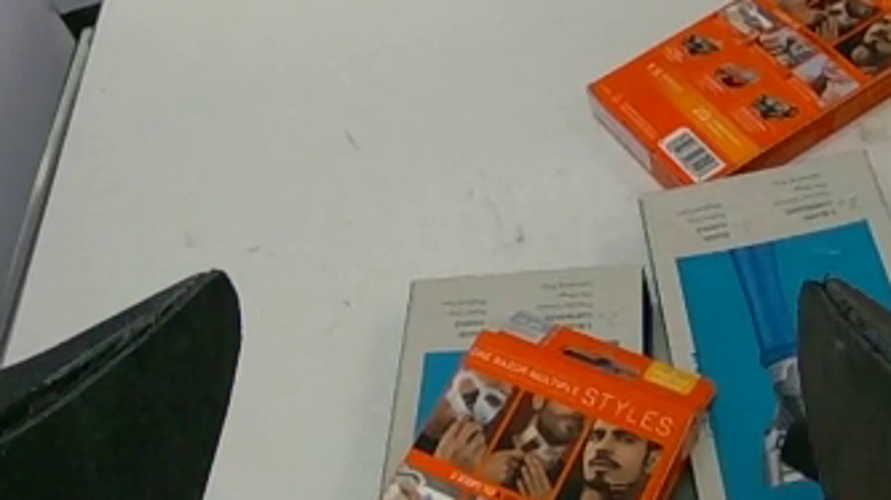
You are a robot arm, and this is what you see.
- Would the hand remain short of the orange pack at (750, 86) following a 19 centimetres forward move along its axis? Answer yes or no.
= yes
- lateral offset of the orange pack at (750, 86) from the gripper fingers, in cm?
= right 10.3
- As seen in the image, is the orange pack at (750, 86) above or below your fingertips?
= above
